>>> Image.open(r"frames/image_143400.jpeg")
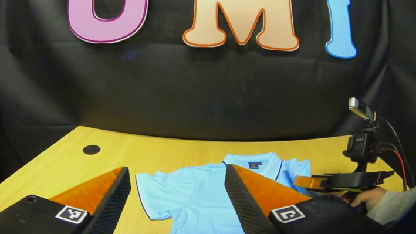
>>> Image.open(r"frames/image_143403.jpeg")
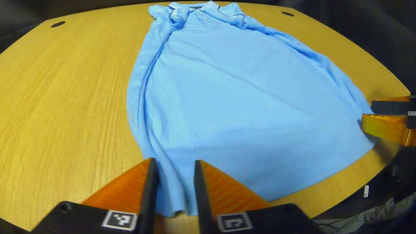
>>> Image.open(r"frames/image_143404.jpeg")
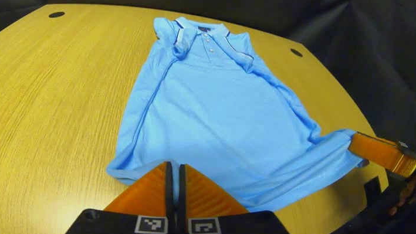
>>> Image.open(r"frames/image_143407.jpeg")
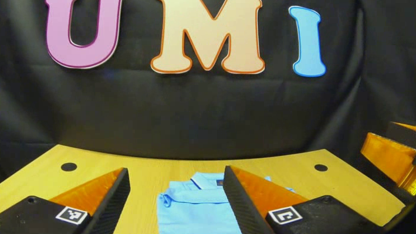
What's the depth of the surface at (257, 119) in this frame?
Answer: I'd say 594 millimetres.
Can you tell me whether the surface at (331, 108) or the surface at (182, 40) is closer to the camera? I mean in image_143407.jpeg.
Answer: I'd say the surface at (182, 40).
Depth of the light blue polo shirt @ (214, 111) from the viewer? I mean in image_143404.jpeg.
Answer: 273 millimetres or so.
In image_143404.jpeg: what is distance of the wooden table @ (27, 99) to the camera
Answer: It's 177 millimetres away.
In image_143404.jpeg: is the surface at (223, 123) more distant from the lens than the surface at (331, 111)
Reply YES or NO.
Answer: NO
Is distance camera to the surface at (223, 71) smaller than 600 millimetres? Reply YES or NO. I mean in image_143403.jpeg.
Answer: YES
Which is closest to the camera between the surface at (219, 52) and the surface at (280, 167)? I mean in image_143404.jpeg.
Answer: The surface at (280, 167) is nearer the lens.
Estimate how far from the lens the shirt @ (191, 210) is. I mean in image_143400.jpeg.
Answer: It's about 320 millimetres away.
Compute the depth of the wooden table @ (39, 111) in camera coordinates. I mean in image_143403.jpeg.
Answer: 170 millimetres from the camera.
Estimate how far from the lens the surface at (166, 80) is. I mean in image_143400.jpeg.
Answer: Looks like 491 millimetres.
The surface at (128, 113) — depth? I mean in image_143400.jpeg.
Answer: 535 millimetres from the camera.
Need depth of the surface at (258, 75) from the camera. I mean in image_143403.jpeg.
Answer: About 249 millimetres.
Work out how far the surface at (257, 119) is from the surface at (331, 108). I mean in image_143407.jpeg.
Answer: About 350 millimetres, straight-line.
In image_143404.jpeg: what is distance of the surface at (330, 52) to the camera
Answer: Looks like 796 millimetres.
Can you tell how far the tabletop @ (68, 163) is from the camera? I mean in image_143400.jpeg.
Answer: That's 367 millimetres.
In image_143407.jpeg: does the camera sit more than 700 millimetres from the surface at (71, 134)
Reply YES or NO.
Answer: NO
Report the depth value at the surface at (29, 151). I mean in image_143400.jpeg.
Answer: That's 473 millimetres.
